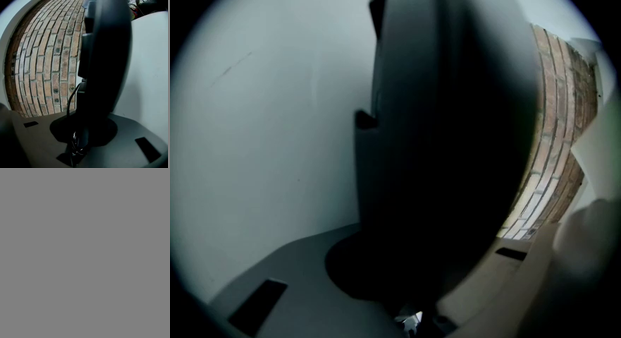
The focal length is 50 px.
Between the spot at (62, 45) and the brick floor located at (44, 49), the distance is 5.4in.
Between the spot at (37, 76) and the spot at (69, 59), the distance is 10.2in.
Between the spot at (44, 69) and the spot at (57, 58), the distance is 4.8in.
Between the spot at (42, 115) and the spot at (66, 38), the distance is 26.6in.
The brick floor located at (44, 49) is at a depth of 10.2in.
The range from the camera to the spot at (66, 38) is 11.6in.
